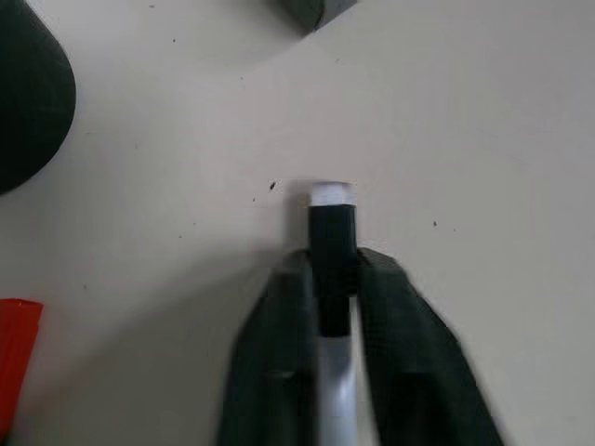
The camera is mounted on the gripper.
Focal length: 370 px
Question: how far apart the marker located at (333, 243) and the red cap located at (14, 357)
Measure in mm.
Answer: Roughly 84 mm in a straight line.

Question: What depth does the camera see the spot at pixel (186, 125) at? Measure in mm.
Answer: I'd estimate 106 mm.

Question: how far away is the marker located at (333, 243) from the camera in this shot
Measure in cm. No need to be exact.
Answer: 10 cm.

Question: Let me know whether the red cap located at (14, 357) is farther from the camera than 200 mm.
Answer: No

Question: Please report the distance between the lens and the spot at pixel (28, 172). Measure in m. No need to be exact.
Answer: 0.10 m, roughly.

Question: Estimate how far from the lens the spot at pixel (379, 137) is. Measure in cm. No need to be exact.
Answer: About 11 cm.

